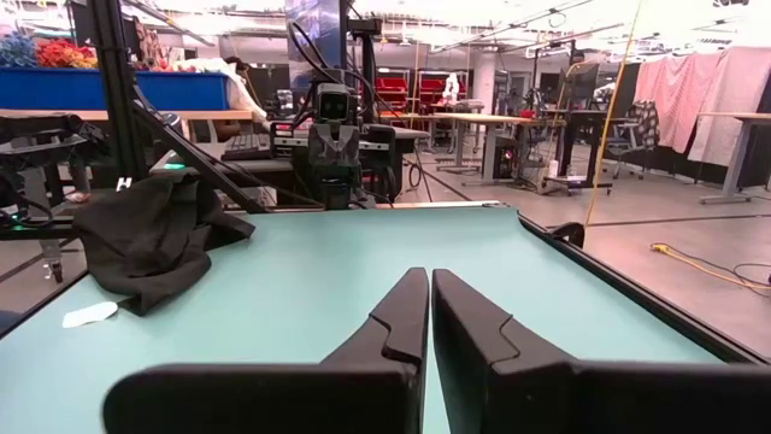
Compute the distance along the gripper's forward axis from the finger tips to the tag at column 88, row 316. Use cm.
24.3
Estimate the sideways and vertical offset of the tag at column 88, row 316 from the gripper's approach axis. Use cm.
32.5 to the left, then 18.1 down
